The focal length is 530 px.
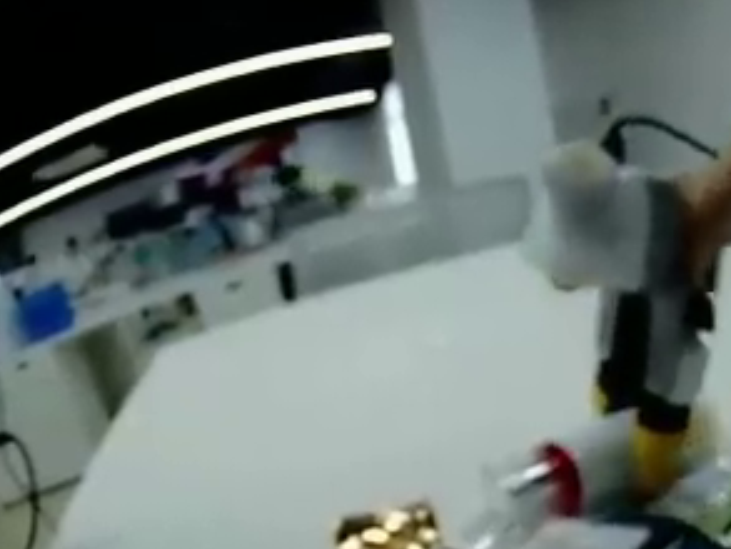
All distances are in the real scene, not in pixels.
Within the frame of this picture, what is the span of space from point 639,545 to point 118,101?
5.117 meters

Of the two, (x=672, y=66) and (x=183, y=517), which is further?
(x=672, y=66)

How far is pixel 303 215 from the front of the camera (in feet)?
13.003

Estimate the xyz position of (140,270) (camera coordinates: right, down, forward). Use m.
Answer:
(-2.134, -0.135, 4.757)

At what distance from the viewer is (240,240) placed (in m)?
3.648

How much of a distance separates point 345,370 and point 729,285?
54.5 centimetres

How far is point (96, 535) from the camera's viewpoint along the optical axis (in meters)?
0.389

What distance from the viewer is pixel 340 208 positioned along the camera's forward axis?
4.022 m

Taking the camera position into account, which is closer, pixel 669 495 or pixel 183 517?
pixel 669 495

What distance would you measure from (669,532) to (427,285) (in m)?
0.790

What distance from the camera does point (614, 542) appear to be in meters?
0.220

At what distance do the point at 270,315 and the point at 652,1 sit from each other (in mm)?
2749

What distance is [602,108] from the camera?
3.024 metres

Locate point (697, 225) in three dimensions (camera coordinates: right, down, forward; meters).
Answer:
(0.173, -0.035, 0.244)

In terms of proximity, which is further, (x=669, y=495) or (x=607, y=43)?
(x=607, y=43)

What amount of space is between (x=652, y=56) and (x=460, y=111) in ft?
3.802

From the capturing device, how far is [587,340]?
1.762ft

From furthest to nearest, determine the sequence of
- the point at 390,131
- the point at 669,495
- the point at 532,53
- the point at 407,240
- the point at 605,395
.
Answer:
the point at 390,131 → the point at 532,53 → the point at 407,240 → the point at 605,395 → the point at 669,495

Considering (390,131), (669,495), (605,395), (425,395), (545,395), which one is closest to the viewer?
(669,495)

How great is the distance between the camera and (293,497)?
0.375 m

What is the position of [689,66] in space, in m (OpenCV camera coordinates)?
(1.623, -1.235, 2.312)

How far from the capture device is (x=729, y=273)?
68.9 cm

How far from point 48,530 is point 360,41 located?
14.377 ft
